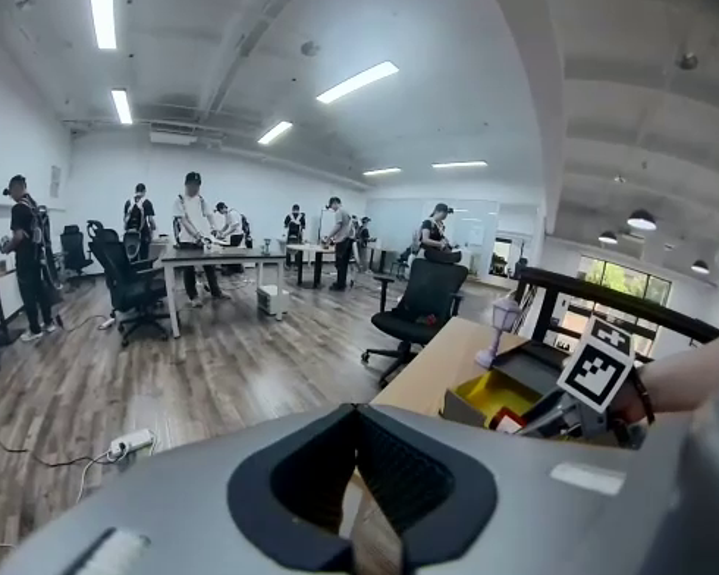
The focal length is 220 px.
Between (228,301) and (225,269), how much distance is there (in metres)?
2.215

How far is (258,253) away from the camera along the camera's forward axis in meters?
2.326

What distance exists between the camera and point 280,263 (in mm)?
2365

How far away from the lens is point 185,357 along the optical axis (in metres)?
1.530

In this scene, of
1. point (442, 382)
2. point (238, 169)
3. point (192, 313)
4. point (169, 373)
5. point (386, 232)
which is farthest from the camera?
point (386, 232)

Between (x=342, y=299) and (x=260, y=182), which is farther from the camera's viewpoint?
(x=260, y=182)

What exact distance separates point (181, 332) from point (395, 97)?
4944mm

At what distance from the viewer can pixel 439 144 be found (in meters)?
5.032

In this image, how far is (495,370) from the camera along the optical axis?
41.7 centimetres

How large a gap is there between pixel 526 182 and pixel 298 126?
5.738 m

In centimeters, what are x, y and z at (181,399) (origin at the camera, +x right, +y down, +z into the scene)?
(-116.4, 71.4, 110.5)

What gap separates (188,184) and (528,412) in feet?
10.957

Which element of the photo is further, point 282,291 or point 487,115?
point 487,115

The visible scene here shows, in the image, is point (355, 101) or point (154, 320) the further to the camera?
point (355, 101)

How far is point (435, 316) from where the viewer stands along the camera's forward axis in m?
1.774

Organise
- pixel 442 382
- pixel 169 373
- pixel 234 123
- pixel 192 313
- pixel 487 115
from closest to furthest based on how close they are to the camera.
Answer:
1. pixel 442 382
2. pixel 169 373
3. pixel 192 313
4. pixel 487 115
5. pixel 234 123

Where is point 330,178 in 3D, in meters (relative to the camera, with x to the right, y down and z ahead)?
(-0.876, -3.386, 6.485)

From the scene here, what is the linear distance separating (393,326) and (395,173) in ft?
19.285

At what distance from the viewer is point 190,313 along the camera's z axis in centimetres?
235.7

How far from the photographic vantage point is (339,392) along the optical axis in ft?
4.820

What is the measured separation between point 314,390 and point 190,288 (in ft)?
7.614

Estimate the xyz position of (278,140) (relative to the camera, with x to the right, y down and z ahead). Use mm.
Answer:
(-2041, -3760, 4911)

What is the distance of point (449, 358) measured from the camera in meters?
0.545
